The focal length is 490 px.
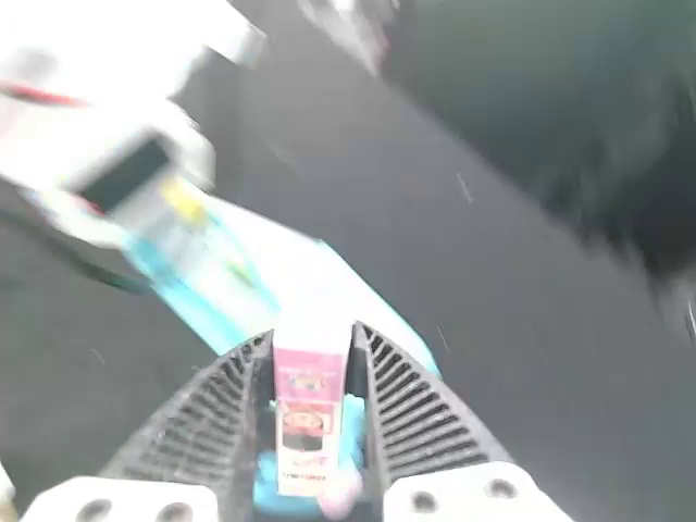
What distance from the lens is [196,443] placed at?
0.283 feet

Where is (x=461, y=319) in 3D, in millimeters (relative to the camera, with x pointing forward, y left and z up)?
(382, -93, -50)

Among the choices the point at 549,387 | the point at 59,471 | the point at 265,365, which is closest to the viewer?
the point at 265,365

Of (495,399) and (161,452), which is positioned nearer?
(161,452)

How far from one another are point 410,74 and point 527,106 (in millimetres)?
202

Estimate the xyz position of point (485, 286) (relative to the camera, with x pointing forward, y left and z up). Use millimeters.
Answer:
(406, -118, -27)

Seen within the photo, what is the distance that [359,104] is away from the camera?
511mm

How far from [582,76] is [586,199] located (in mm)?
258

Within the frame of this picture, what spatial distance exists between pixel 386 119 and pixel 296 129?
99mm

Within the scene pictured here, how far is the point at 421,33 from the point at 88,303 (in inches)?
25.98

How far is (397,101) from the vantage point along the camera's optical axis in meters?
0.528

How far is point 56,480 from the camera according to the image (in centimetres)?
26.7

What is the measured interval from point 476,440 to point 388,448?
16mm

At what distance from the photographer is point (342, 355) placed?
116 millimetres

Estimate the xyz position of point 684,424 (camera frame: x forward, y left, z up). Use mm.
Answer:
(367, -256, -127)

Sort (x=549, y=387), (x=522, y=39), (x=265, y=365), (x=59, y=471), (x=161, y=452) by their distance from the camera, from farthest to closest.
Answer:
(x=522, y=39), (x=549, y=387), (x=59, y=471), (x=265, y=365), (x=161, y=452)

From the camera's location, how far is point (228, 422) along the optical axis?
9.1 centimetres

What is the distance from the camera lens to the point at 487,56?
725mm

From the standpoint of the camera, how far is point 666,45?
0.617 metres

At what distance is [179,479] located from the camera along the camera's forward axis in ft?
0.258

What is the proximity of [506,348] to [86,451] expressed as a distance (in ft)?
0.945

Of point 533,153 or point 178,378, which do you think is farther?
point 533,153

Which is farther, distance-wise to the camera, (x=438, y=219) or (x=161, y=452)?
(x=438, y=219)
